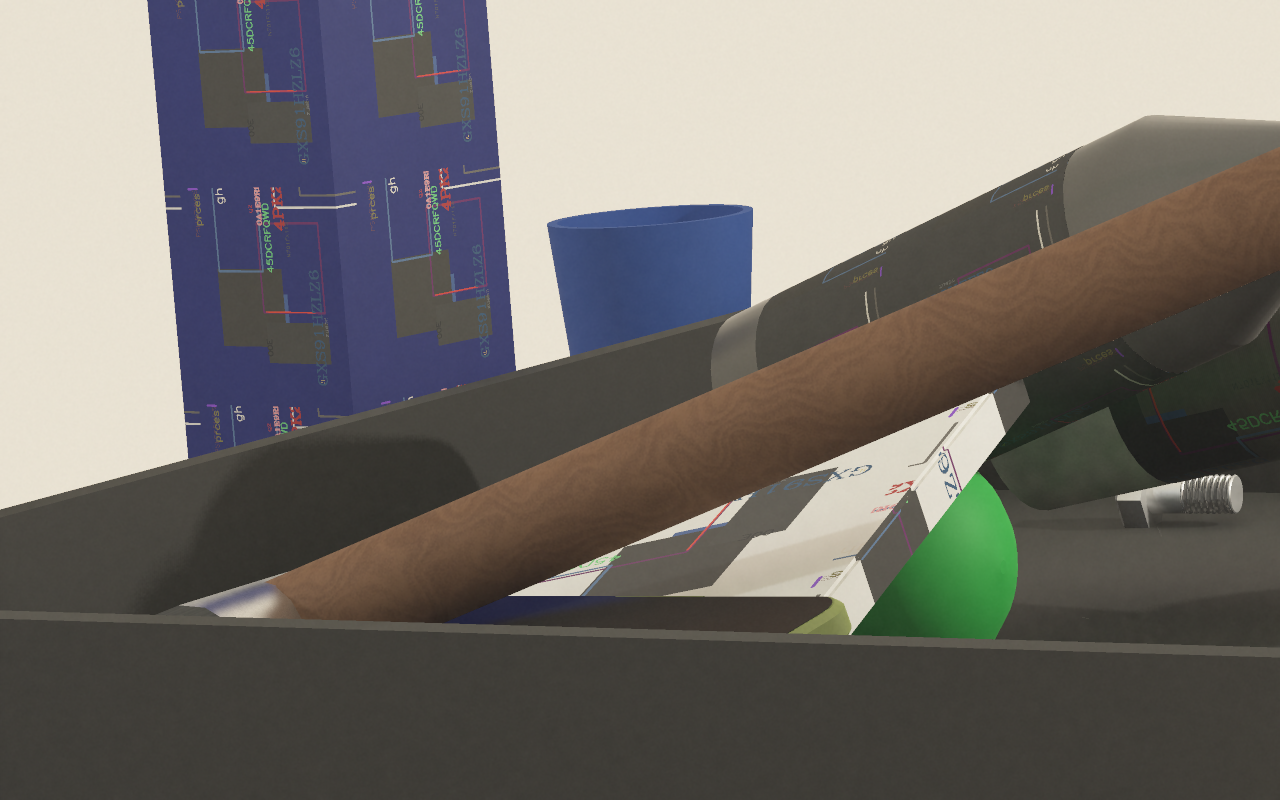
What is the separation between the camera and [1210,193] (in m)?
1.039

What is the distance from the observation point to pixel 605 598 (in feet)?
3.533

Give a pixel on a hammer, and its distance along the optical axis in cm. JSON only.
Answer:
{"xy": [794, 412], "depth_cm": 106.1}

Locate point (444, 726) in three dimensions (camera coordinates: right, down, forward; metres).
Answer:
(-0.039, 0.064, 0.954)

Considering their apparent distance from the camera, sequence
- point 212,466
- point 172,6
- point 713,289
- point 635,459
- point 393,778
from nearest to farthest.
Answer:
point 393,778 → point 635,459 → point 212,466 → point 172,6 → point 713,289

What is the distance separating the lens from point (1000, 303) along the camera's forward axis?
1049mm

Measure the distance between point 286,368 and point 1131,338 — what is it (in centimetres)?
25.9

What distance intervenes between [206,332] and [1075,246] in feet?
1.238

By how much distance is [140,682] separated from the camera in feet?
3.252

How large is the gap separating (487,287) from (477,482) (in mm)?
65

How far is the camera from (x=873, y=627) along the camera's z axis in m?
1.195

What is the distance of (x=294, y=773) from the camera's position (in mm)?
974

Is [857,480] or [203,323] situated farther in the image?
[203,323]

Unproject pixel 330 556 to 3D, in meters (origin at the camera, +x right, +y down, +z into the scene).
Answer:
(-0.070, 0.036, 1.099)

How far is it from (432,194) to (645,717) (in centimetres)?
44.1

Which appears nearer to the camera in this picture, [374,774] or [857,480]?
[374,774]

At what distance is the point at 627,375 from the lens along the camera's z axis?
55.19 inches

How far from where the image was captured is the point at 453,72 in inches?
53.39
